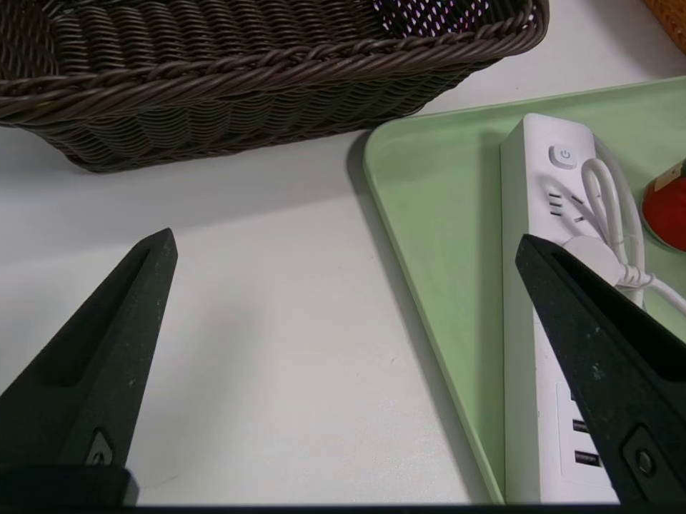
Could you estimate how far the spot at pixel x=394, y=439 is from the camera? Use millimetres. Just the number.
239

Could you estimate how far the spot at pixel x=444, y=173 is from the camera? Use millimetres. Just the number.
314

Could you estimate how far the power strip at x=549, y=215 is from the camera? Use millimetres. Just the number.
276

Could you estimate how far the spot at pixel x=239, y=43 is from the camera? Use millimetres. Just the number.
320

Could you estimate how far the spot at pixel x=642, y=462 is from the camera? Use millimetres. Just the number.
81

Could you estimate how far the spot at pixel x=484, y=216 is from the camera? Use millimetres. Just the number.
305

